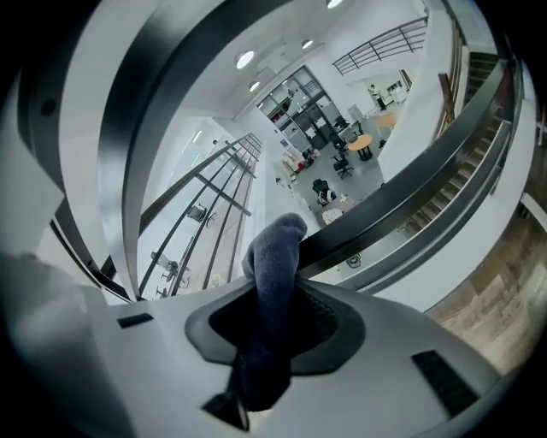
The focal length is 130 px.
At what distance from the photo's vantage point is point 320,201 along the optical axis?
4.35 meters

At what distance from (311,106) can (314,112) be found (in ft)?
1.25

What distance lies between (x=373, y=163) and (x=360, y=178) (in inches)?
34.60

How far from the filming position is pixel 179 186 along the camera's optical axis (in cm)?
105.4

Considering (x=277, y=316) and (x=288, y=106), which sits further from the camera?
(x=288, y=106)

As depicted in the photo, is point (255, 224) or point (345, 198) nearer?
point (255, 224)

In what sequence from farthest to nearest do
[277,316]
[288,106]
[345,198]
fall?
1. [288,106]
2. [345,198]
3. [277,316]

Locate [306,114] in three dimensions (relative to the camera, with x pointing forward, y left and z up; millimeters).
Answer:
(6362, -1884, 5940)

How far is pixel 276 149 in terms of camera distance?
7259 millimetres

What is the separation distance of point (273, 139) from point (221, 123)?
359.0 cm

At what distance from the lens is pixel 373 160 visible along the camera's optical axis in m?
4.24

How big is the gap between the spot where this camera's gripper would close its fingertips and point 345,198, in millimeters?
4062

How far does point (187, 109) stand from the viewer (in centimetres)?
205.3

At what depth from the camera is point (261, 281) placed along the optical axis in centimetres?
10.2

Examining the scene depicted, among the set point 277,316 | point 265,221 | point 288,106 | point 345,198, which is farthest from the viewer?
point 288,106

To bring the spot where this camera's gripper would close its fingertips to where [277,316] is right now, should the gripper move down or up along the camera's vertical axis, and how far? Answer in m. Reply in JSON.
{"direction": "down", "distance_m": 0.032}

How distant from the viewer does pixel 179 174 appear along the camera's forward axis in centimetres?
468.9

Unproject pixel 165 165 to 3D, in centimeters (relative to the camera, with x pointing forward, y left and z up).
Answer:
(438.1, 462.2, 214.0)

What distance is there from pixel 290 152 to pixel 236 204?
6.98 m

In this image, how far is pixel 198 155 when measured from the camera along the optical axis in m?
4.45

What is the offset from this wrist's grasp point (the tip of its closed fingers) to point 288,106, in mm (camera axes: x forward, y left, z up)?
(6024, -825, 6299)

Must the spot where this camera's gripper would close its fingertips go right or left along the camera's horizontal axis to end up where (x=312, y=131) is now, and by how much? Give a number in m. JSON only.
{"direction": "right", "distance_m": 2.323}

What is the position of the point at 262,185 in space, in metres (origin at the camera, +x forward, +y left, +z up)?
(2.246, 0.199, 0.539)

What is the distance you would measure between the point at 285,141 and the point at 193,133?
5054 mm

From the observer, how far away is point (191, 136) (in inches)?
160.51

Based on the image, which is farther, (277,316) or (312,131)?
(312,131)

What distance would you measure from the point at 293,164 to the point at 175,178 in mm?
6464
